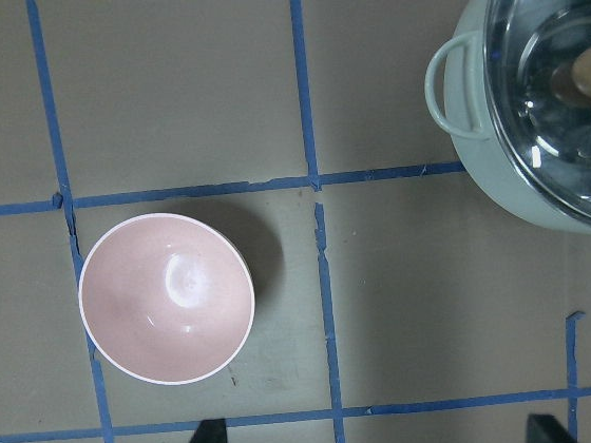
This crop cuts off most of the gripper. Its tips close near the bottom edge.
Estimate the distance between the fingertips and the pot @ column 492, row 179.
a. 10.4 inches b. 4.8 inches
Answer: a.
